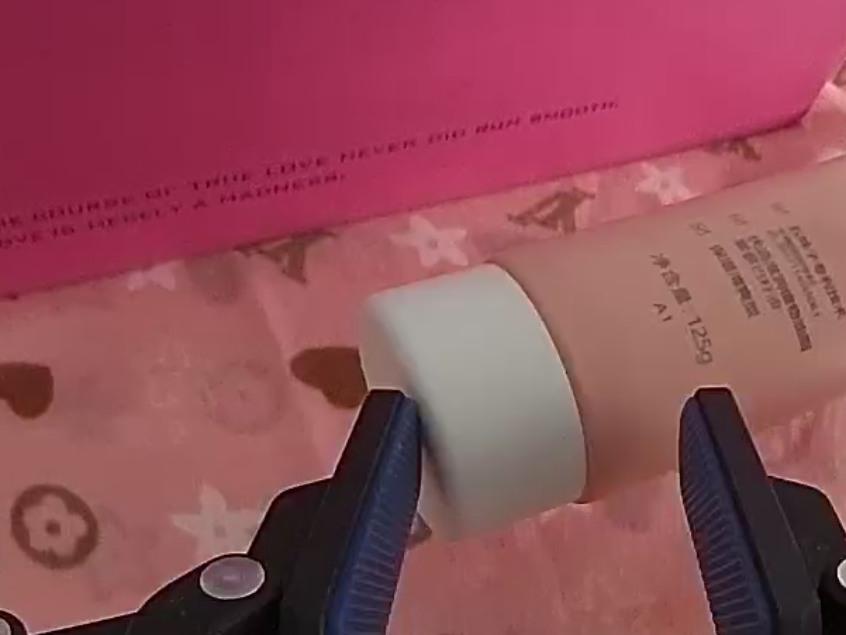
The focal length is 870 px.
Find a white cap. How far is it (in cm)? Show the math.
Location: (468, 347)
Opposite edges: (435, 281), (516, 520)
Size in pixels = √((516 - 435)² + (520 - 281)²) = 252 px
Physical size ≈ 3.9 cm
Distance = focal length · physical size / size in pixels = 870 · 3.9 / 252 = 13.5 cm
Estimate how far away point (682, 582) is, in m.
0.19
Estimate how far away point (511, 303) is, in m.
0.13
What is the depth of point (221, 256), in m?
0.22
